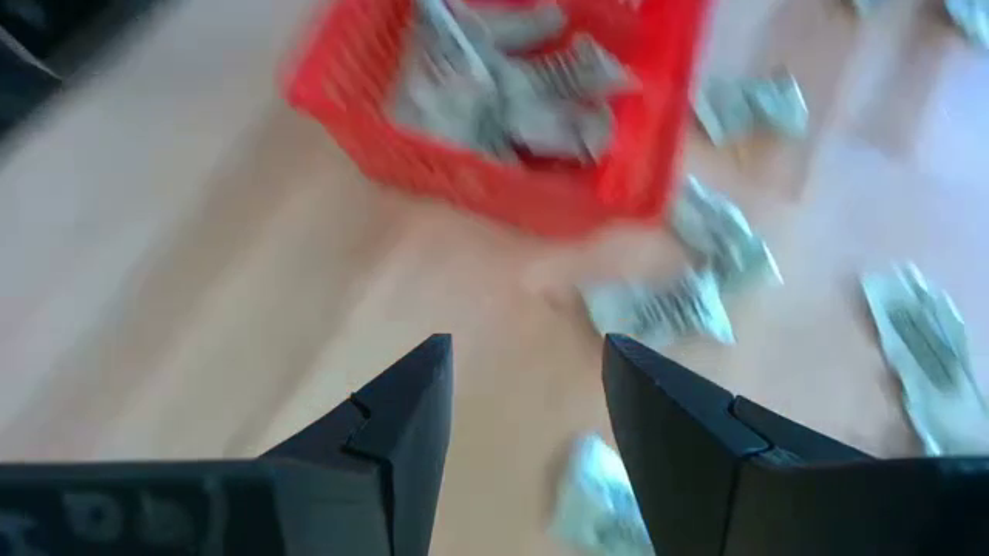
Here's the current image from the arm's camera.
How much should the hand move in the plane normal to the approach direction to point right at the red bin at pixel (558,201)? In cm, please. right by 0.9 cm and up by 2.5 cm
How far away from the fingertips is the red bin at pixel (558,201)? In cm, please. 5.3 cm
